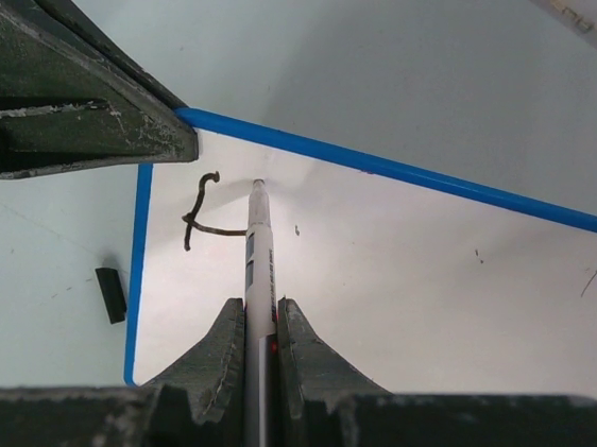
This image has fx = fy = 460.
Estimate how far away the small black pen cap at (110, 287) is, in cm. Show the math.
Actual span ~ 4.0 cm
Edges: (105, 268), (120, 321)
Span in the image = sqrt((120 - 105)**2 + (321 - 268)**2) = 55 px
Depth = focal length * actual span / span in the image = 460 * 4.0 / 55 = 33.5 cm
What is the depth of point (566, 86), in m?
0.399
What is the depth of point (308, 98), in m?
0.371
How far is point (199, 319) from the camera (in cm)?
25.4
